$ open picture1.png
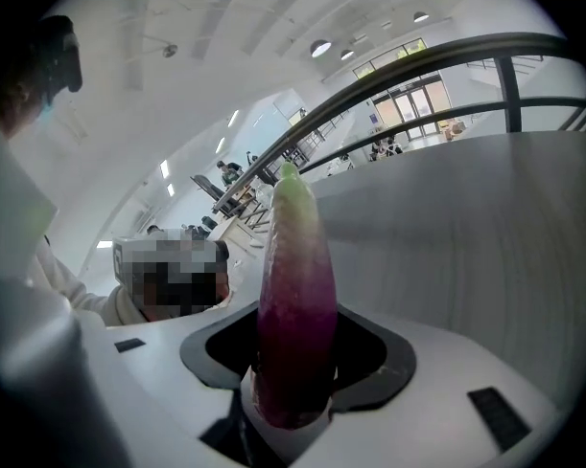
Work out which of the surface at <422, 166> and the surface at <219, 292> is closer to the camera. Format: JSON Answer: {"value": "surface at <219, 292>"}
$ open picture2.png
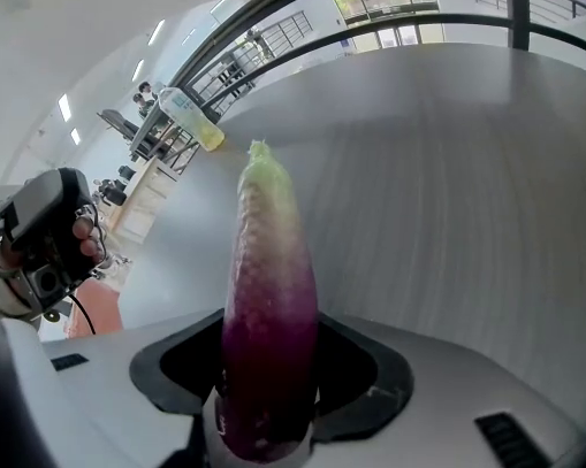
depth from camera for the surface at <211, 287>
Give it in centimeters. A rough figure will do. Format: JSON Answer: {"value_cm": 19}
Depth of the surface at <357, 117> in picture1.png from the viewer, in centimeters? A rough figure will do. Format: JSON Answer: {"value_cm": 472}
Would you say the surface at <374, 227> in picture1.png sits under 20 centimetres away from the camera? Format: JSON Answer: {"value": false}
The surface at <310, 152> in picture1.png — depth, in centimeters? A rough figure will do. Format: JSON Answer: {"value_cm": 425}
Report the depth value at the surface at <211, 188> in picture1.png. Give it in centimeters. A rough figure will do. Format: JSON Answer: {"value_cm": 237}
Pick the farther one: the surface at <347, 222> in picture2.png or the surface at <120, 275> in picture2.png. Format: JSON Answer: {"value": "surface at <120, 275> in picture2.png"}
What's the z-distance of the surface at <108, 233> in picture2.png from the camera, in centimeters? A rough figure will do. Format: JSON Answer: {"value_cm": 108}
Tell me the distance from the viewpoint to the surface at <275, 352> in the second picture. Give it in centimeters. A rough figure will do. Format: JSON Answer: {"value_cm": 6}
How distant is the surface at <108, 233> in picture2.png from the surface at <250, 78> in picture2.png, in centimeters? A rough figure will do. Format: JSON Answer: {"value_cm": 175}
